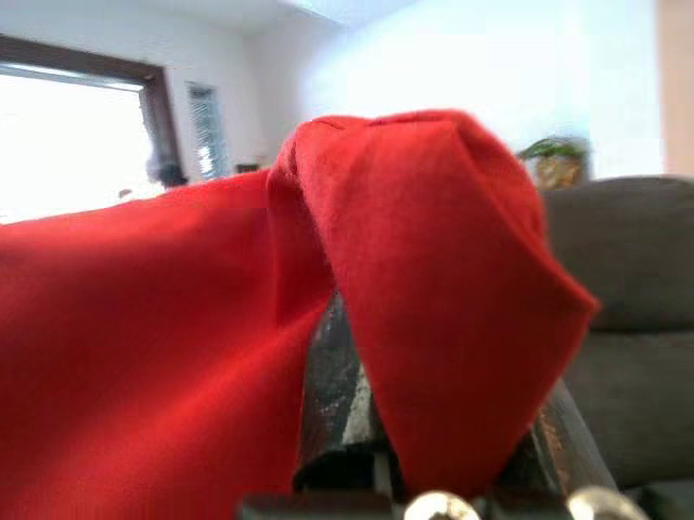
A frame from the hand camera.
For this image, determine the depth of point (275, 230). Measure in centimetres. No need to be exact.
10 centimetres
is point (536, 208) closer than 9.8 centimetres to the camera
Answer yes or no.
yes
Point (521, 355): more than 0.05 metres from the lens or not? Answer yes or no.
yes
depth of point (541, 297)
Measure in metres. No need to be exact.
0.07 metres
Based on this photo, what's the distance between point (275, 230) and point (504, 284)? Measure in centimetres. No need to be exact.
5 centimetres
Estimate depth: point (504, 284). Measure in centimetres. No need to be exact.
7 centimetres
